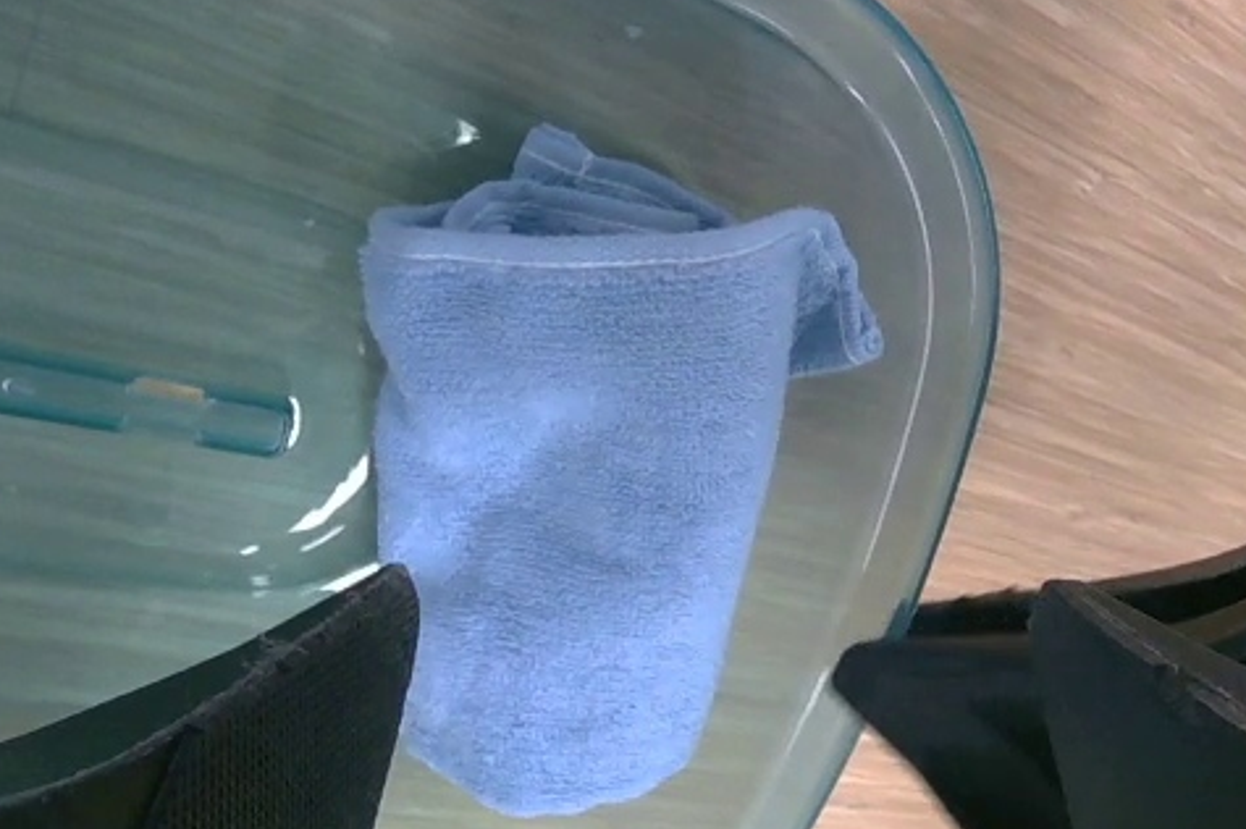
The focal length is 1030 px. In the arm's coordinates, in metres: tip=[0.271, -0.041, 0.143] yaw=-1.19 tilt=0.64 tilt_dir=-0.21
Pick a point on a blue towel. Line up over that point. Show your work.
Blue towel: pixel (594, 342)
Spot straight below the gripper: (602, 443)
Error right in the image ~ -0.001 m
Error up in the image ~ 0.021 m
Image right, in the arm's axes = (cos(yaw), sin(yaw)) = (cos(-1.19), sin(-1.19)) = (0.372, -0.928)
Image up, in the arm's axes = (-sin(yaw), cos(yaw)) = (0.928, 0.372)
Move = error right * image right + error up * image up = -0.001 * (0.372, -0.928) + 0.021 * (0.928, 0.372) = (0.019, 0.009) m
Goal = tip + move = (0.271, -0.041) + (0.019, 0.009) = (0.290, -0.032) m
Distance to move = sqrt(0.019**2 + 0.009**2) = 0.021 m
Lined up to begin with (within 0.02 m)? 0.021 >= 0.02, so no
